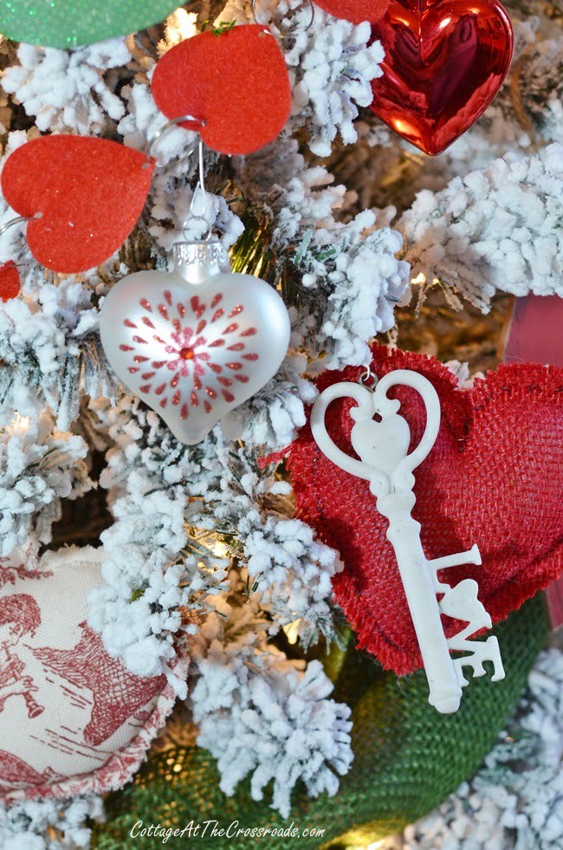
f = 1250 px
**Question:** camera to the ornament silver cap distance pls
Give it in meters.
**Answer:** 0.428 m

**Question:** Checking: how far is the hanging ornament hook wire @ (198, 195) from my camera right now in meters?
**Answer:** 0.436 m

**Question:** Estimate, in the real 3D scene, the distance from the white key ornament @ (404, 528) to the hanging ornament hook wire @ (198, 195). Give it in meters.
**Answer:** 0.145 m

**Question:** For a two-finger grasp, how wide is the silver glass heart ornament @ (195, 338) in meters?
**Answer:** 0.065 m

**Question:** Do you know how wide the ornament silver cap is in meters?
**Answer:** 0.018 m

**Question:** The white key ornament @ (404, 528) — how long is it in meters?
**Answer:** 0.128 m

